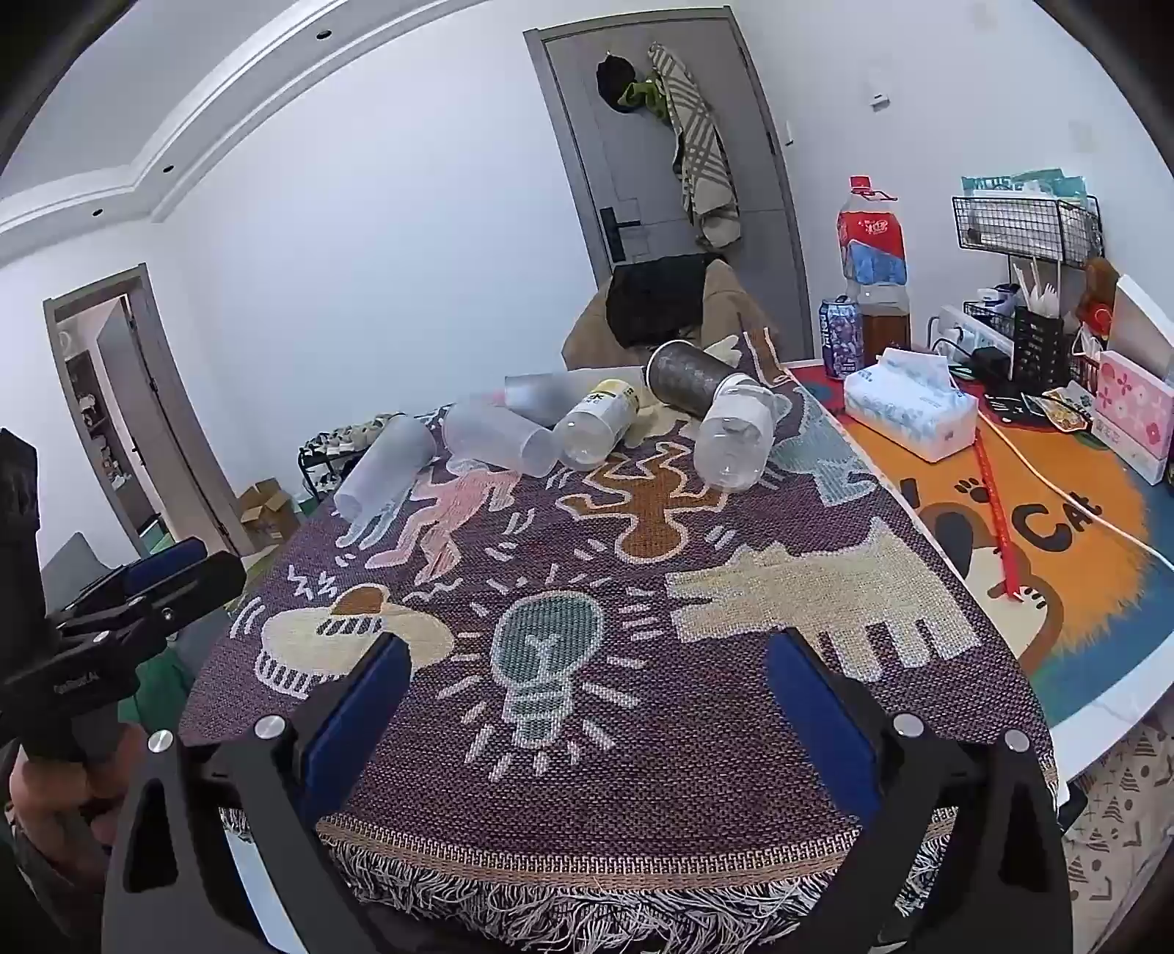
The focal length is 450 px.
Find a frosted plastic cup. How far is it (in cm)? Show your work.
Location: (478, 432)
Opposite edges: (494, 464), (506, 408)
Size in the image = √((506 − 494)² + (464 − 408)²) = 57 px
True size ≈ 6.9 cm
Depth = focal length × true size ÷ size in the image = 450 × 6.9 ÷ 57 = 54.5 cm
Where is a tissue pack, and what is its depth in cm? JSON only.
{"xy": [910, 398], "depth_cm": 35.1}
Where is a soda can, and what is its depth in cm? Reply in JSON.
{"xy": [841, 329], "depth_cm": 50.5}
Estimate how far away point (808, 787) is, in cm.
16.3
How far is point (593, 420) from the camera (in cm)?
46.8
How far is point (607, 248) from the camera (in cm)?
163.6
